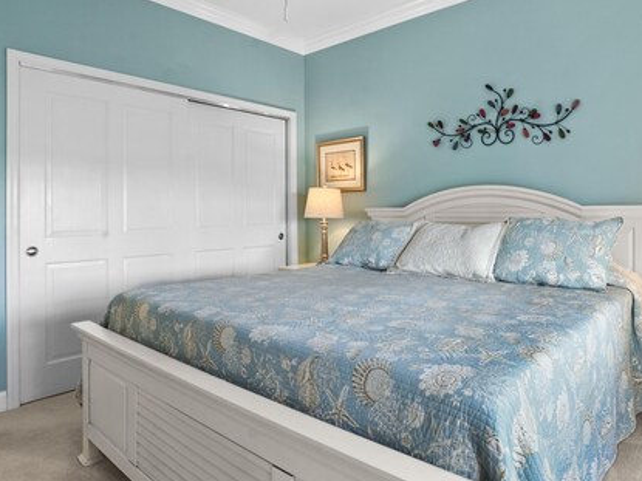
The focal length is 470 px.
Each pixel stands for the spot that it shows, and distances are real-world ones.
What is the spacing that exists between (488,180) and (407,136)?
81 centimetres

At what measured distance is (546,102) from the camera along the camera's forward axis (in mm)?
2832

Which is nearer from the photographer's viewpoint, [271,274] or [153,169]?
[271,274]

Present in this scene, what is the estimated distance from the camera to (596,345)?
5.32 ft

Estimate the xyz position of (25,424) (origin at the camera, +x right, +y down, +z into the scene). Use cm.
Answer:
(-155, 97, 280)

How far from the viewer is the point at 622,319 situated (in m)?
1.96

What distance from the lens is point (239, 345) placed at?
1.61 metres

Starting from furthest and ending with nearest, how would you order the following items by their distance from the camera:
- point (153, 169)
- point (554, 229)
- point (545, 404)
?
point (153, 169) → point (554, 229) → point (545, 404)

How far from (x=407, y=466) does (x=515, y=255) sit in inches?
64.8

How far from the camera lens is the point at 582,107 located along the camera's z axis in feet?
8.77

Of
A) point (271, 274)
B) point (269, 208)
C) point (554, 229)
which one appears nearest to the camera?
point (554, 229)

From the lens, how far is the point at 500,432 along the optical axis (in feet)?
3.27

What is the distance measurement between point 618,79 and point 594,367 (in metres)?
1.86

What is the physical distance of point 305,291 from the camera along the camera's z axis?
2.24 metres

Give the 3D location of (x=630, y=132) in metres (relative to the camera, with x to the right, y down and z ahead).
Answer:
(1.80, -0.63, 2.50)

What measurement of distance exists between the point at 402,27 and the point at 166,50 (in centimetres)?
182

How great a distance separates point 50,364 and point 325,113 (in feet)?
9.14

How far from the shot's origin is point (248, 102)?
13.2ft

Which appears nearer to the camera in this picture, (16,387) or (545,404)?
(545,404)

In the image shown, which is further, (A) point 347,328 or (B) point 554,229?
(B) point 554,229

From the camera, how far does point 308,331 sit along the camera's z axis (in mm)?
1545

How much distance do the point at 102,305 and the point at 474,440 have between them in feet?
9.68

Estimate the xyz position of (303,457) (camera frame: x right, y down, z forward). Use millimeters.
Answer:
(-35, 546, 1252)
